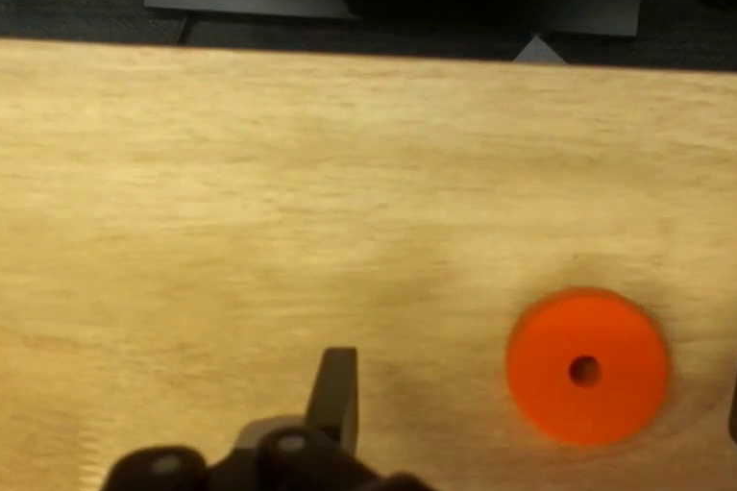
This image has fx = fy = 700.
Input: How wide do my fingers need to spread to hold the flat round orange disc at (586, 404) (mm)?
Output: 38 mm.
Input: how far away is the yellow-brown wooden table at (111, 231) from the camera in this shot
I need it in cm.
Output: 18.0 cm.
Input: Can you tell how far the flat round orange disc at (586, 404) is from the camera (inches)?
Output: 6.5 in.
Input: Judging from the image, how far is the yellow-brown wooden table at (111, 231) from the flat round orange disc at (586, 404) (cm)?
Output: 12.5 cm.
